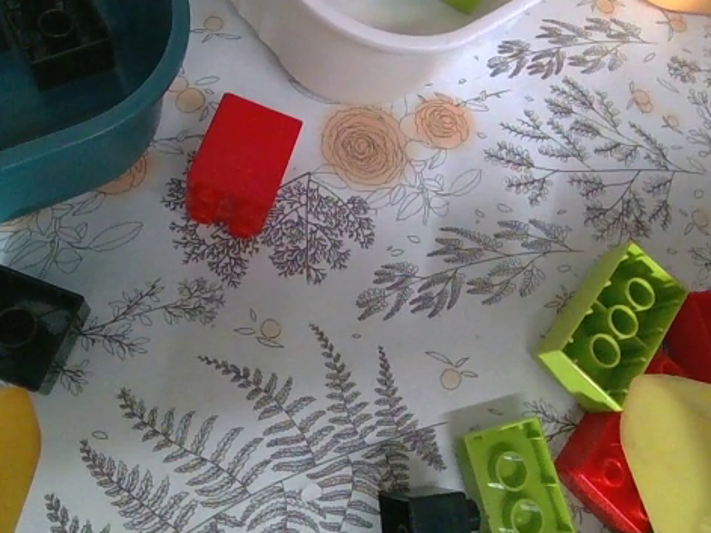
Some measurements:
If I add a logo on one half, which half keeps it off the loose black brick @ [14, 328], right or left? right
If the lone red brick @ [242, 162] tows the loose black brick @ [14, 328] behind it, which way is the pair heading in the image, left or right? right
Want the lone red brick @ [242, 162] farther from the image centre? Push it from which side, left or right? right
